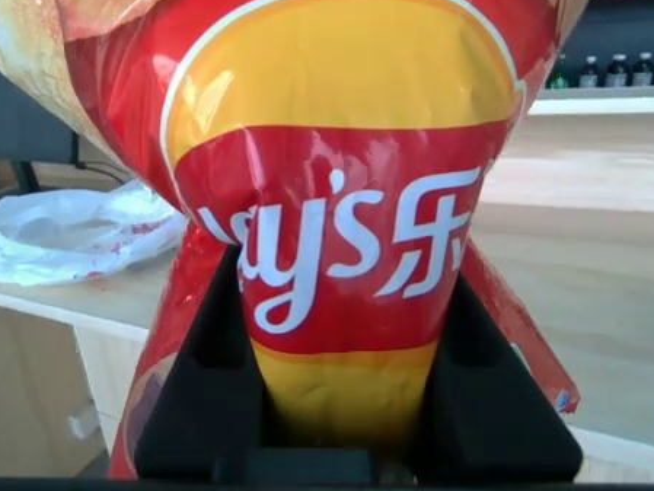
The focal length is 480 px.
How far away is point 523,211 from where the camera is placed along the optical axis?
2.400ft

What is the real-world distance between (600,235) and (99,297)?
634 mm

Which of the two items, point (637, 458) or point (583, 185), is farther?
point (583, 185)

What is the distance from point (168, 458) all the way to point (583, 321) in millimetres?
482

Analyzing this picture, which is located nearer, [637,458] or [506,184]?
[637,458]

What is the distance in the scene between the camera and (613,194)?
72.5 centimetres

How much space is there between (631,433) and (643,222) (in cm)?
40.8

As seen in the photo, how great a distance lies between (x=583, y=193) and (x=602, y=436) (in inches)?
19.19

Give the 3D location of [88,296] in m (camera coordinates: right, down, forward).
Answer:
(-0.288, 0.062, 0.556)

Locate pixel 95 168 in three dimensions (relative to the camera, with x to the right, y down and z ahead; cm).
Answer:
(-49.1, -16.4, 97.5)

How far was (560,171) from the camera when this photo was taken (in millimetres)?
741

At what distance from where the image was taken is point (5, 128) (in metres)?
0.796

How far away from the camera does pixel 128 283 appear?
583mm

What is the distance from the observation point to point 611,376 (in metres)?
0.396

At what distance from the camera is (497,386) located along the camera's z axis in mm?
76

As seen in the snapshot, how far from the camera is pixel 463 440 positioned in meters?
0.068

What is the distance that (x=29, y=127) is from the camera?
2.523 feet

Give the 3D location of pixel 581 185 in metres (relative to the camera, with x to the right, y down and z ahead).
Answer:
(0.383, -0.090, 0.738)

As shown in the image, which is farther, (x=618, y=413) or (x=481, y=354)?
(x=618, y=413)

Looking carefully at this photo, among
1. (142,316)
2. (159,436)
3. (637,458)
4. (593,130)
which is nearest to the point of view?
(159,436)

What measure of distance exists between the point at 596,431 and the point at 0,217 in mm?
727

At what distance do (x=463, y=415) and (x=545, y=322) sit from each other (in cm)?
43.9

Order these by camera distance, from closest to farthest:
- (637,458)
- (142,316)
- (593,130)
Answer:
(637,458), (142,316), (593,130)
